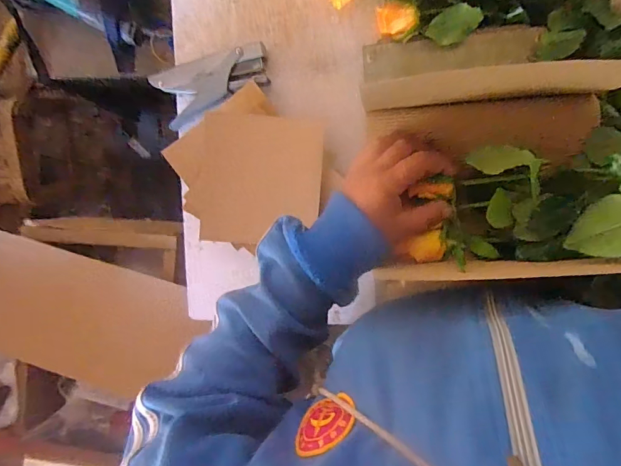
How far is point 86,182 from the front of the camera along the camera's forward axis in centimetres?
105.1

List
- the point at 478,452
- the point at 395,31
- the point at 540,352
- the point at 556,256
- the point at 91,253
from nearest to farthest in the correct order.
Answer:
the point at 478,452 < the point at 540,352 < the point at 556,256 < the point at 395,31 < the point at 91,253

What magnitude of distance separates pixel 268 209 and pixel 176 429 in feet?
0.99

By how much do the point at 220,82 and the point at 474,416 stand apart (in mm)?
471

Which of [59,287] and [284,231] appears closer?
[284,231]

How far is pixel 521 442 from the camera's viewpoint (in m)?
0.21

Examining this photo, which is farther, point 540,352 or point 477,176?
point 477,176

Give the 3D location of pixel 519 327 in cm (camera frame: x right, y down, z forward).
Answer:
(14.6, 6.6, 28.2)

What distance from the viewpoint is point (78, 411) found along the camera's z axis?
32.25 inches

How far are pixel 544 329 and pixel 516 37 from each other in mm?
339

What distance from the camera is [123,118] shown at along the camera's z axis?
1094 millimetres

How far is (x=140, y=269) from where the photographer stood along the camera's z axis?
0.79 meters

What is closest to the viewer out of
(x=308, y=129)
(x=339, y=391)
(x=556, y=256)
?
(x=339, y=391)

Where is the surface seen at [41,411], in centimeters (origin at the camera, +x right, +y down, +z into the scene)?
(-49.7, 33.0, 77.7)

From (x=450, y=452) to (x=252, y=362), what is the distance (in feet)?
0.59

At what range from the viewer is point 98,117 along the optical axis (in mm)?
1041

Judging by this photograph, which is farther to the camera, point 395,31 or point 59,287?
point 59,287

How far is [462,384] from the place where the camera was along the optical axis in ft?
0.80

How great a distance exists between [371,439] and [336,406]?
0.06 meters

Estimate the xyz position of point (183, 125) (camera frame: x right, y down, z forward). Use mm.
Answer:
(-167, -142, 544)

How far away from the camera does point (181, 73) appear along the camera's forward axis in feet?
1.74

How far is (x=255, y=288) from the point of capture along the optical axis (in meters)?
0.36

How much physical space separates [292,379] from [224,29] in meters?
0.44
